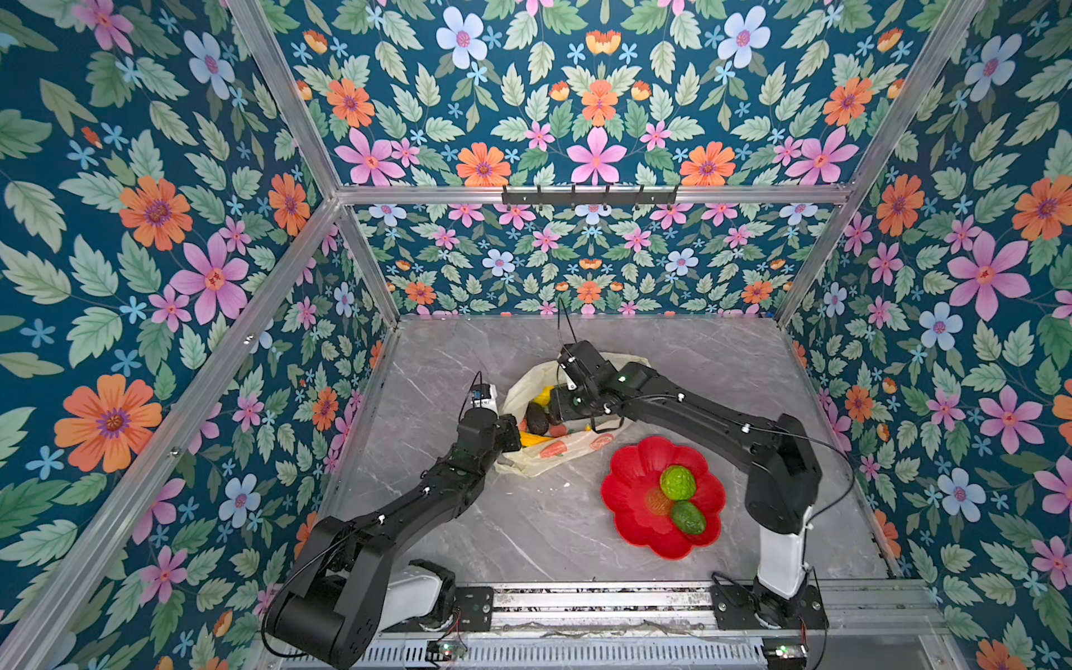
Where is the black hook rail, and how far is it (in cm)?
(574, 197), 93.9 cm
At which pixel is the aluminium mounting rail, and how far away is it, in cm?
(522, 627), 73.8 cm
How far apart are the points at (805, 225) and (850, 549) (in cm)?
75.2
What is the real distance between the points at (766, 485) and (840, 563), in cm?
52.0
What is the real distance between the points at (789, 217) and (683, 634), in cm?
95.5
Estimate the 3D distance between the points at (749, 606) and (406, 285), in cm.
112.5
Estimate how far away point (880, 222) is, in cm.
89.4
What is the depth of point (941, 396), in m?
0.757
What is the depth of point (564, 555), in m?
0.822
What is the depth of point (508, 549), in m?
0.827
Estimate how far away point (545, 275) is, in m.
1.159
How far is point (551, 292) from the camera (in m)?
1.203
